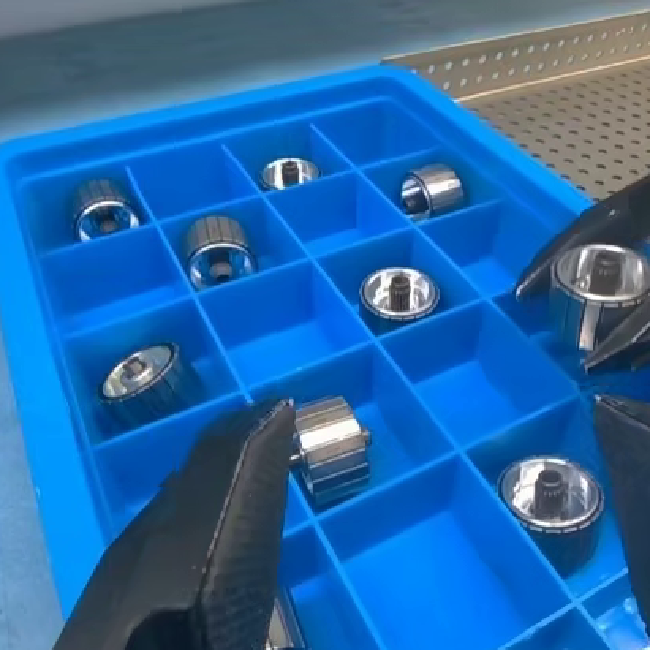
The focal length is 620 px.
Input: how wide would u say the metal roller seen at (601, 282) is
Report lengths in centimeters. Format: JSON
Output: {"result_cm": 3.9}
